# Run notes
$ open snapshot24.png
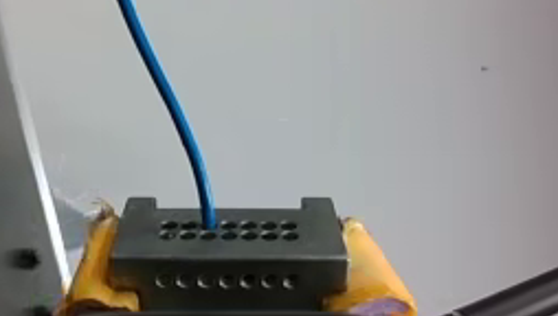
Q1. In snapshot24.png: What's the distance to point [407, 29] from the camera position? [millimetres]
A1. Maybe 421 mm.

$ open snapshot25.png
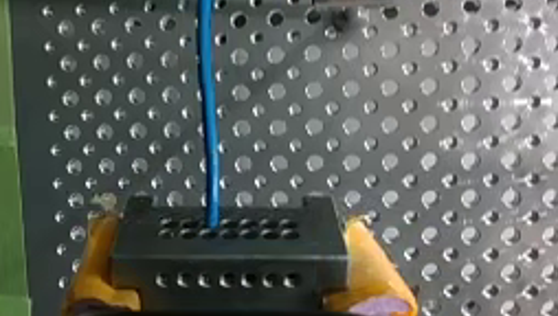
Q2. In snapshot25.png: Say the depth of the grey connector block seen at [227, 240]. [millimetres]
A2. Around 117 mm.

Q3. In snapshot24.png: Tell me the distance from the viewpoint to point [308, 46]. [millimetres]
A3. 391 mm or so.

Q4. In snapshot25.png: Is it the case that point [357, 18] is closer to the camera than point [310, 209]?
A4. no

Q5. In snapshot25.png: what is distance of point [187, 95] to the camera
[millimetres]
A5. Depth: 365 mm.

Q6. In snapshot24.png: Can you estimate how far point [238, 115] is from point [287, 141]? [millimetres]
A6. Looks like 36 mm.

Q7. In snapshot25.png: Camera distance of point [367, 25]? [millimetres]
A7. Approximately 355 mm.

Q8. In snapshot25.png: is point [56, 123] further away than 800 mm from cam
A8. no

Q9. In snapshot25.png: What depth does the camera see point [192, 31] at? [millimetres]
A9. The depth is 364 mm.

